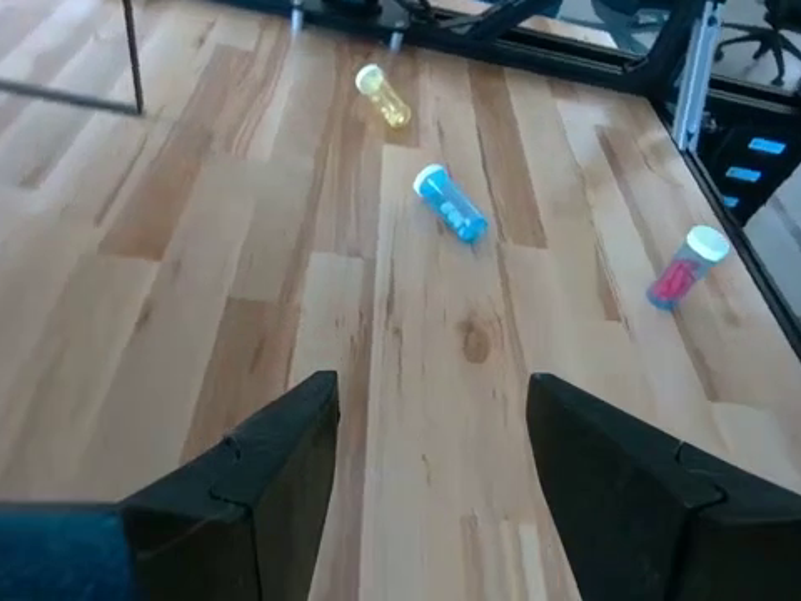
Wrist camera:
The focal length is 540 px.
With pixel x increasing to the right, is the image centre's x minus the white cap near x=708, y=241's x-coordinate positive or negative? Negative.
If the robot clears objects from right to left in the image, which does it pick first, the white cap near x=708, y=241 or the yellow bottle near x=374, y=85? The white cap.
